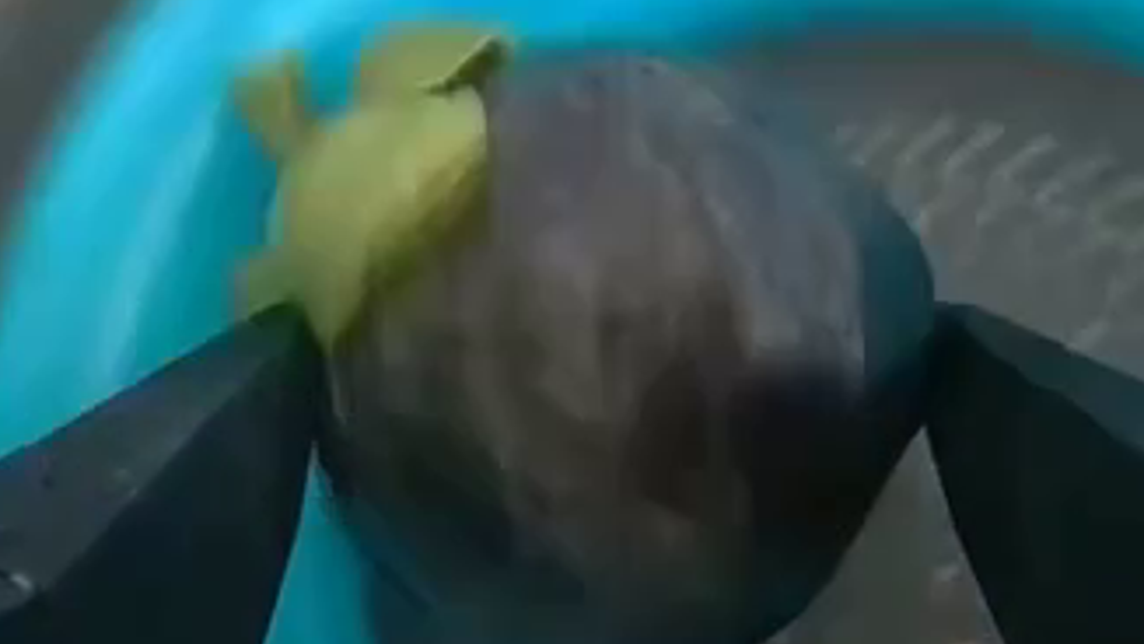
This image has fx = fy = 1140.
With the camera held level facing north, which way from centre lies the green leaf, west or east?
West
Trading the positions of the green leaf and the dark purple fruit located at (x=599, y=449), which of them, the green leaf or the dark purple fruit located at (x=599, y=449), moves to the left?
The dark purple fruit
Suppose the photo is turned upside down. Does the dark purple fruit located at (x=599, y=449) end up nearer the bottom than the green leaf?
No
